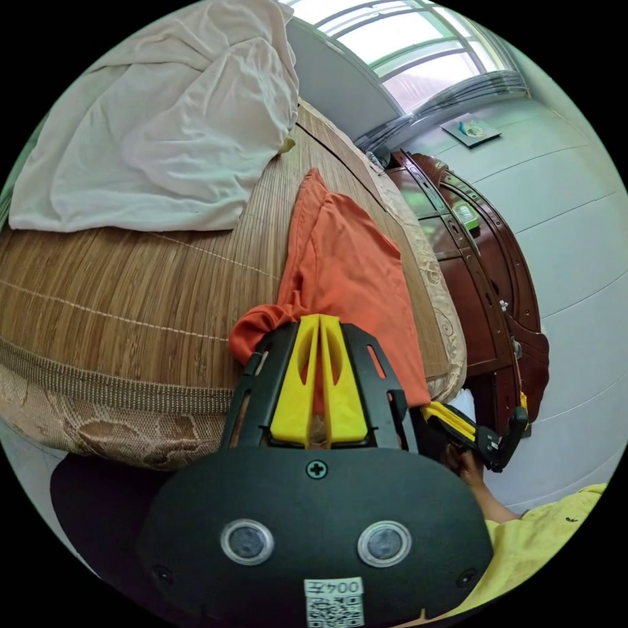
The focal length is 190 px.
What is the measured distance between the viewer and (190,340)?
0.342 feet

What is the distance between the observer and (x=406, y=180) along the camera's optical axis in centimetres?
120.9

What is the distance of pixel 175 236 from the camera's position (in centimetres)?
11.7

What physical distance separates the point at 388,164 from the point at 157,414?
6.879 ft

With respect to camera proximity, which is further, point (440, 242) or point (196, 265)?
point (440, 242)

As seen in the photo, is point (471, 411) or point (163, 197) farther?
point (471, 411)

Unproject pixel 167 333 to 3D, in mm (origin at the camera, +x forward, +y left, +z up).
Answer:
(95, 88, -11)

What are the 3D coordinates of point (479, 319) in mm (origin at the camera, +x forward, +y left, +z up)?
(714, -800, -17)

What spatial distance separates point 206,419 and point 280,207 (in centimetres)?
23.8

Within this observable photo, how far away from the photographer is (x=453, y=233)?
0.907m

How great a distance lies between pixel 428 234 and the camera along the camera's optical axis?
3.217 ft

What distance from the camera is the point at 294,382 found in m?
0.079

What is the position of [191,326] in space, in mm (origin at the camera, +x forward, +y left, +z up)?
(108, 78, -7)

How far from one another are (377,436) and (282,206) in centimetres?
25.7

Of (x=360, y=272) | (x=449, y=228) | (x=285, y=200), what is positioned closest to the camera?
(x=285, y=200)

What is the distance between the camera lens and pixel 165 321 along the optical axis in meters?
0.097

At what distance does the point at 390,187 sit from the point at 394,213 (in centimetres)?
46.0

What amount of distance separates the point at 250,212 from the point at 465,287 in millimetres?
1041

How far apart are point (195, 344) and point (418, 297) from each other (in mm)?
640

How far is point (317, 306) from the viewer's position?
200mm

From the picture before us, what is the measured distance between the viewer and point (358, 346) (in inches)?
3.78

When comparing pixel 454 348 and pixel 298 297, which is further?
pixel 454 348

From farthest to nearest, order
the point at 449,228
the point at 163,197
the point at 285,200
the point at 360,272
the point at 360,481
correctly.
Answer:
the point at 449,228, the point at 360,272, the point at 285,200, the point at 163,197, the point at 360,481
